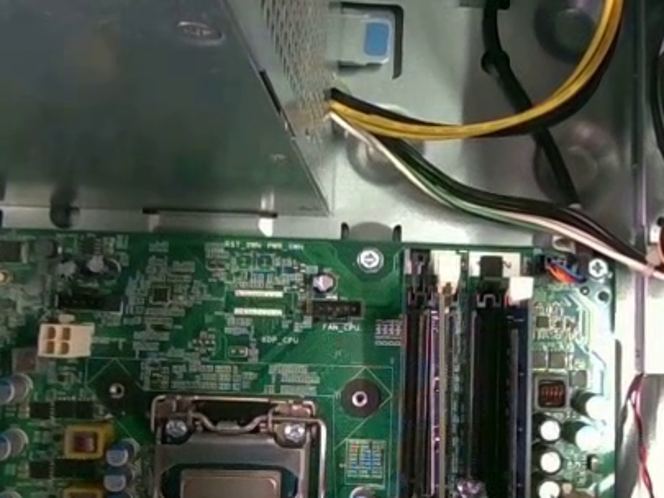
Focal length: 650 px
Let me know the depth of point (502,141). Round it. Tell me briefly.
22 cm or so.

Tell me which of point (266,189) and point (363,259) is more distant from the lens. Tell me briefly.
Point (363,259), by depth.

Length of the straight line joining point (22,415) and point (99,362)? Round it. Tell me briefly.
Best guess: 3 cm.

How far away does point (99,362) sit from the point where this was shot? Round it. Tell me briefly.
21 cm, roughly.

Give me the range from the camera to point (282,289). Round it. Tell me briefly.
21 cm or so.

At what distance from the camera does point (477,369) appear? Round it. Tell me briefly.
Close to 19 cm.

